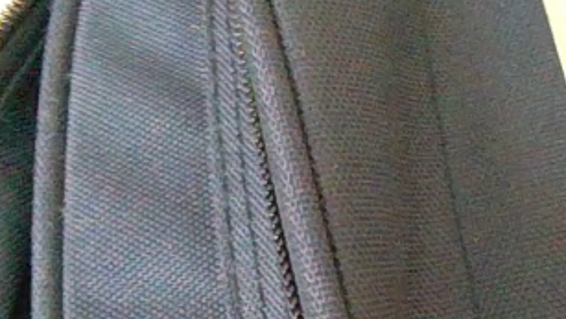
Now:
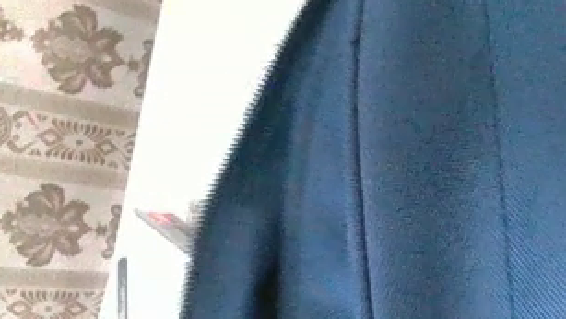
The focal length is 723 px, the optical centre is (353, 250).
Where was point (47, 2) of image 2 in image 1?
out of view
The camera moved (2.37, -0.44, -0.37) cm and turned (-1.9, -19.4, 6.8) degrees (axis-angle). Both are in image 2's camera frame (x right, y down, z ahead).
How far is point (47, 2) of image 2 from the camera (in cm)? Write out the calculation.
Match in image 1: out of view, so can't triangulate
Depth by eye ~ 53.3 cm
